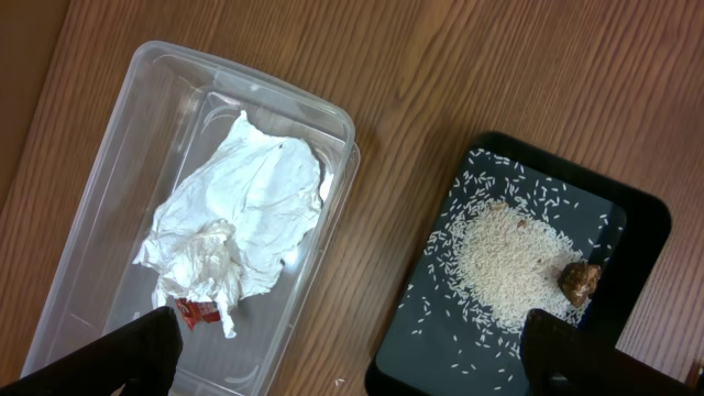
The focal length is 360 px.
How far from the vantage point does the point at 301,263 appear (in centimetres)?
37.2

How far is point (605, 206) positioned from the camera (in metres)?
0.342

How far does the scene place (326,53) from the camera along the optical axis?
36.9cm

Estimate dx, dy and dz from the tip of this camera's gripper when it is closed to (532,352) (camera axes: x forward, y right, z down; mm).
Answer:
(-6, 47, 4)

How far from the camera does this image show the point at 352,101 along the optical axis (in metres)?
0.368

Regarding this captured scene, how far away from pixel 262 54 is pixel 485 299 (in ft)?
1.119

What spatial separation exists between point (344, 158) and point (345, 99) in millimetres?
108

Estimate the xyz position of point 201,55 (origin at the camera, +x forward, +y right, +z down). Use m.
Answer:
(0.277, -0.115, -0.110)

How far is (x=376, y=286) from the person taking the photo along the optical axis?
0.369 m

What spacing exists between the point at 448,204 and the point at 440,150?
5.5 centimetres

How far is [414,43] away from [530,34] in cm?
11.5

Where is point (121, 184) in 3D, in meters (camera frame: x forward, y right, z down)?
(0.320, -0.205, -0.011)

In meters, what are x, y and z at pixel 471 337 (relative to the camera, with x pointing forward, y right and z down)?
(0.356, 0.123, 0.141)

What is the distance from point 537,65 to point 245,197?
319 mm

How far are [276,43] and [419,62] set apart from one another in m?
0.150

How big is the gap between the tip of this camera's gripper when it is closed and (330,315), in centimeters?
29.3

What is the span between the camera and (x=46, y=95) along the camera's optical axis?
40.2 cm

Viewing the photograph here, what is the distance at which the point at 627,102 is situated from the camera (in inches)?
13.52

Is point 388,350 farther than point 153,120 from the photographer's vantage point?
Yes

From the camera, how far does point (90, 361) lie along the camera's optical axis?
64mm

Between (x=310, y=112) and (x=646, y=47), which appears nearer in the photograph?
(x=310, y=112)

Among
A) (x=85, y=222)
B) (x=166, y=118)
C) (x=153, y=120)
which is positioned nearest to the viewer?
(x=85, y=222)

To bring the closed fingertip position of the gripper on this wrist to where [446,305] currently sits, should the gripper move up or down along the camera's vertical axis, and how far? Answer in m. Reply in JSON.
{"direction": "down", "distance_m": 0.074}

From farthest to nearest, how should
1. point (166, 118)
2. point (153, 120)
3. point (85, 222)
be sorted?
point (166, 118) → point (153, 120) → point (85, 222)

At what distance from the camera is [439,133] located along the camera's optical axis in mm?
361

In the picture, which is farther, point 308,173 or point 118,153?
point 308,173

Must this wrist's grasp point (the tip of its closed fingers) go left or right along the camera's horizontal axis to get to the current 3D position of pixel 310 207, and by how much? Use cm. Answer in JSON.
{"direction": "left", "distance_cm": 3.7}
